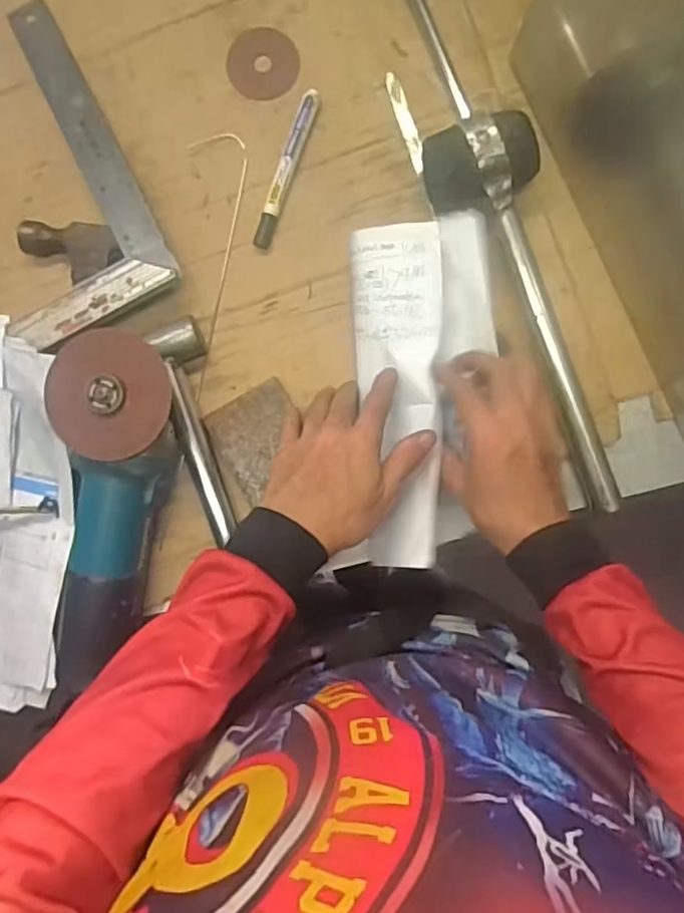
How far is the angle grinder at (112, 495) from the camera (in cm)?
51.1
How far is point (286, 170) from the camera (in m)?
0.551
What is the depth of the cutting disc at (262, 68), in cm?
57.1
